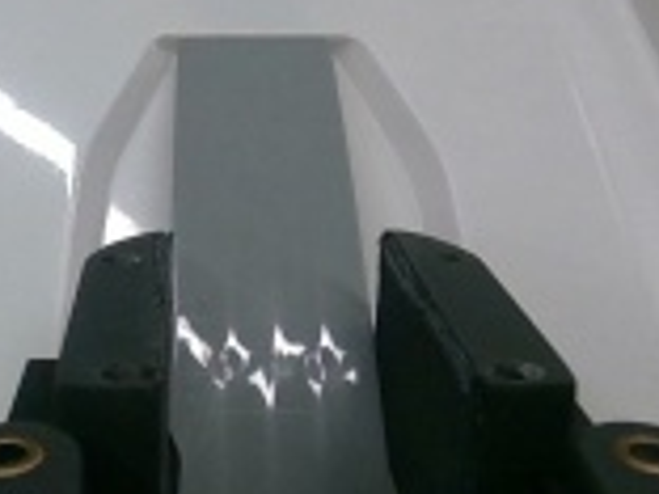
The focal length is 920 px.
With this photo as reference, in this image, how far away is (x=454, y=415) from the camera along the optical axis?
0.261 ft

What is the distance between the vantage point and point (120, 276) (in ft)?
0.301

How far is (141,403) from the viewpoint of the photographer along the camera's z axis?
0.073 meters

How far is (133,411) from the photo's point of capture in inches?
2.88

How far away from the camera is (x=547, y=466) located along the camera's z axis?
77mm

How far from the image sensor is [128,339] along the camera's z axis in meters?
0.080

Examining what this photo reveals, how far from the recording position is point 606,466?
72mm

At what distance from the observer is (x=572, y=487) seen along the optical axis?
0.241 feet

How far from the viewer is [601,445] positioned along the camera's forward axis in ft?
0.245

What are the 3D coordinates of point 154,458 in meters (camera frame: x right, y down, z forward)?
(-0.015, 0.017, 0.074)
